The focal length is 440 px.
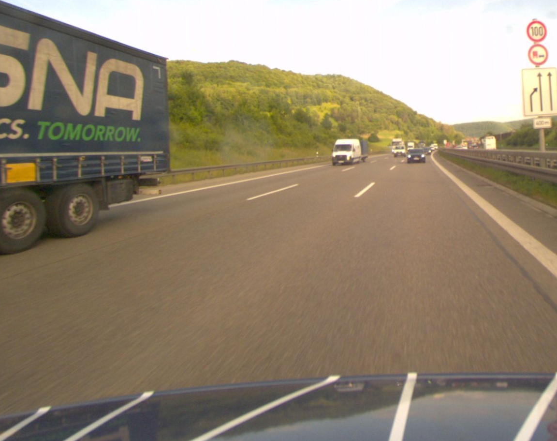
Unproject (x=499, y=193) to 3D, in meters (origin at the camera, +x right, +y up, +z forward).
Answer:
(7.08, 0.73, 12.99)

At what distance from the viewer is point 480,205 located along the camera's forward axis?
10.9 metres

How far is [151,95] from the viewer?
11774mm

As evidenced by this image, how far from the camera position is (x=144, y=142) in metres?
11.6

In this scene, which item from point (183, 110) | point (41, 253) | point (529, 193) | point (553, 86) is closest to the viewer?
point (41, 253)

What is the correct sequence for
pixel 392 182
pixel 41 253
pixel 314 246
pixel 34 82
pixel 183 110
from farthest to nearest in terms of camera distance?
pixel 183 110 → pixel 392 182 → pixel 41 253 → pixel 34 82 → pixel 314 246

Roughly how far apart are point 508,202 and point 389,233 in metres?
4.89

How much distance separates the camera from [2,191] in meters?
8.37

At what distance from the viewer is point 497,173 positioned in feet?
57.9

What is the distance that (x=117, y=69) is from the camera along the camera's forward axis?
1061cm

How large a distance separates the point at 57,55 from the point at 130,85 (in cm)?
204

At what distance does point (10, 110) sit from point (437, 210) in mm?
8502

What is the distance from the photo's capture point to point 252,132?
62.6 metres

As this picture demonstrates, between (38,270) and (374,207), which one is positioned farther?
(374,207)

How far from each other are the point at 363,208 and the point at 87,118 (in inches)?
255

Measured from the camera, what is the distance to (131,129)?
11.2 metres

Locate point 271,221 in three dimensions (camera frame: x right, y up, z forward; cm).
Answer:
(-2, -1, 1106)

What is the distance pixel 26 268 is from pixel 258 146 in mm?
47937

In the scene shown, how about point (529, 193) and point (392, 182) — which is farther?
point (392, 182)

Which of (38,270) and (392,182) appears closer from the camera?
(38,270)

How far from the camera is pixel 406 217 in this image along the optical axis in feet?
33.1

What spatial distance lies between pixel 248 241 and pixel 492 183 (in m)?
11.1

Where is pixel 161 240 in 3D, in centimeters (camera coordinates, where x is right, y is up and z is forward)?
(-203, -33, 971)
